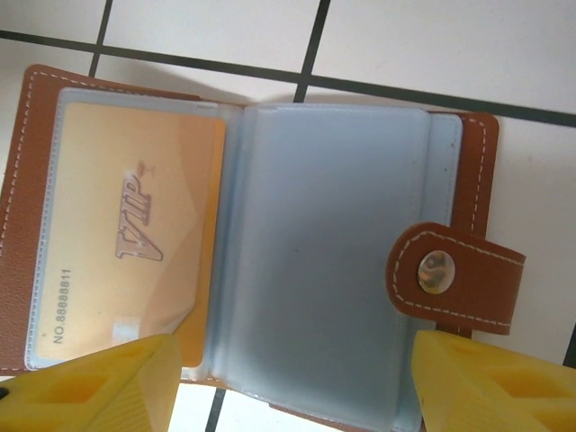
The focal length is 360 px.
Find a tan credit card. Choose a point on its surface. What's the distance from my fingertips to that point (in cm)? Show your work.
Where the fingertips would meet: pixel (295, 351), depth ≈ 9.3 cm
Tan credit card: pixel (129, 222), depth ≈ 12.0 cm
Forward = object depth − fingertip depth = 12.0 − 9.3 = 2.7 cm
Right of the fingertips ≈ -5.6 cm
Down from the fingertips ≈ -3.3 cm
Total distance = √(forward² + right² + down²) = √(2.7² + (-5.6)² + (-3.3)²) = 7.0 cm
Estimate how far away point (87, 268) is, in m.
0.120
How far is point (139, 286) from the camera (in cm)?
12.0
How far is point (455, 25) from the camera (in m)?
0.111
